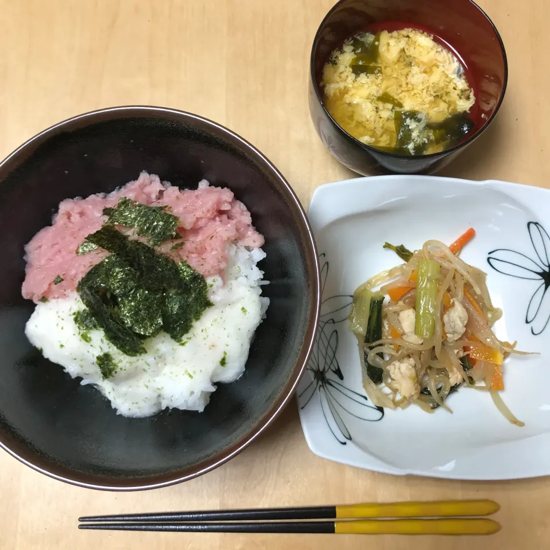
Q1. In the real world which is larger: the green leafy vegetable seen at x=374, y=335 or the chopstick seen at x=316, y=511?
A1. The chopstick

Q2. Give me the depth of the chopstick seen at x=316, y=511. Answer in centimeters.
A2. 36.3 cm

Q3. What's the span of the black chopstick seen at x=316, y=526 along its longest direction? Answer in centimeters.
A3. 22.0 cm

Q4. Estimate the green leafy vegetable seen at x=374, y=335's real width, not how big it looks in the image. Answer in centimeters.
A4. 0.9 cm

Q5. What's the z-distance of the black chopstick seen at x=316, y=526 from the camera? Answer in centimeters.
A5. 36.1 cm

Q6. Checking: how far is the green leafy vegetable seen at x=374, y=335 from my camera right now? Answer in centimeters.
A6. 39.2 cm

